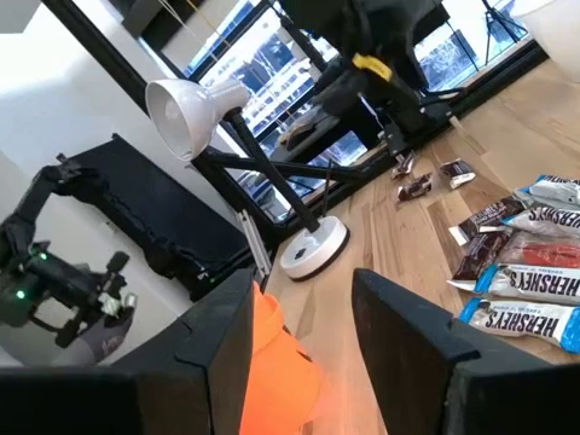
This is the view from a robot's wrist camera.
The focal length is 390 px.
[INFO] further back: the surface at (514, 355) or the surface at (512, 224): surface at (512, 224)
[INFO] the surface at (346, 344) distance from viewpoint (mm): 432
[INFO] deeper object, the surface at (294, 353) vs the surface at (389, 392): surface at (294, 353)
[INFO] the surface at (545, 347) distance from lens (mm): 268
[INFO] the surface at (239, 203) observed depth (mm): 854
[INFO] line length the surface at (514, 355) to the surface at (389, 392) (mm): 29
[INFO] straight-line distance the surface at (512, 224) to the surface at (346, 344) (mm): 204
